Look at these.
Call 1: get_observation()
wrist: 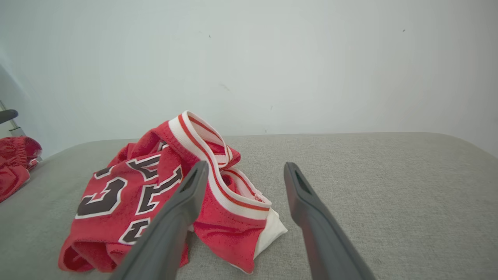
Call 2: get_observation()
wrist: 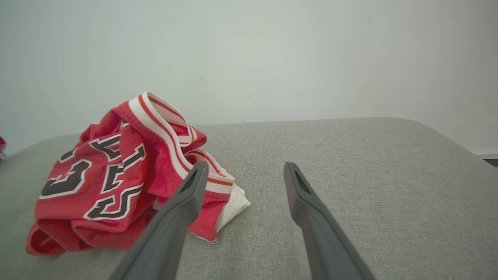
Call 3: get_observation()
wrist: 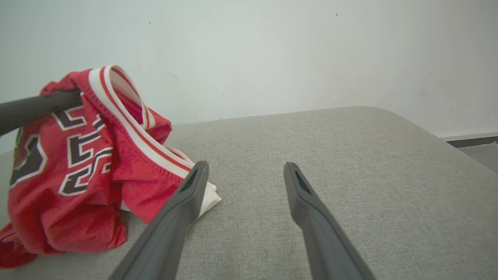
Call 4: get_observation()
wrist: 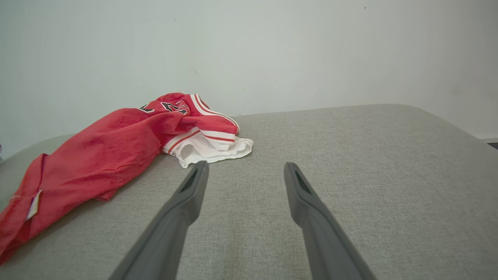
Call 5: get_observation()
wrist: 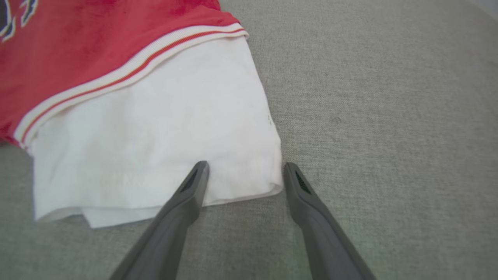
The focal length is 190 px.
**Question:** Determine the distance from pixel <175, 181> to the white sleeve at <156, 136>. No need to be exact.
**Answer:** 3 centimetres

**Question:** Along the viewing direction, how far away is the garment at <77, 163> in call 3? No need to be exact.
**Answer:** 16 centimetres

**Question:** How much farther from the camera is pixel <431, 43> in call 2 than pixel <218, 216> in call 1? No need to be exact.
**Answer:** 37 centimetres

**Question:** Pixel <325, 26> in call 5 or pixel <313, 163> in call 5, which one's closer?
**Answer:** pixel <313, 163> in call 5

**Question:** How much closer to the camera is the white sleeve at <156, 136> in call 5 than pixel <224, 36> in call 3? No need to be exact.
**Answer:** 48 centimetres

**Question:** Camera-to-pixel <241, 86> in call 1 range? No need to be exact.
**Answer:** 65 centimetres

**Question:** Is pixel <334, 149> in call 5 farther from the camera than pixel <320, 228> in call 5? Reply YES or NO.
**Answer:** YES

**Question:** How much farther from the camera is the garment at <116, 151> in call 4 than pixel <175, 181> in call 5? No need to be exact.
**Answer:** 15 centimetres

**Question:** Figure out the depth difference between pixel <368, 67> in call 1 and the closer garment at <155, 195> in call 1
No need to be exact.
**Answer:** 38 centimetres

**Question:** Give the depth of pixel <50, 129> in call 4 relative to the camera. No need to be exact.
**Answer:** 85 centimetres

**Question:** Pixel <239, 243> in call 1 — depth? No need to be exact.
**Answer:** 16 centimetres

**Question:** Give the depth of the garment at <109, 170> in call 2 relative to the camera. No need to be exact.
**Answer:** 17 centimetres

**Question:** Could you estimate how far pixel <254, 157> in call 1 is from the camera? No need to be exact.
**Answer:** 34 centimetres

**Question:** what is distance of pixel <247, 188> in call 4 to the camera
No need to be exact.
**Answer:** 22 centimetres

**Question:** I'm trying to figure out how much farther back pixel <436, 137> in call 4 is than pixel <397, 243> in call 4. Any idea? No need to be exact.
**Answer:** 12 centimetres

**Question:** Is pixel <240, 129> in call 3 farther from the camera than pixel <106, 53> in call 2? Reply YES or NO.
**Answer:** NO

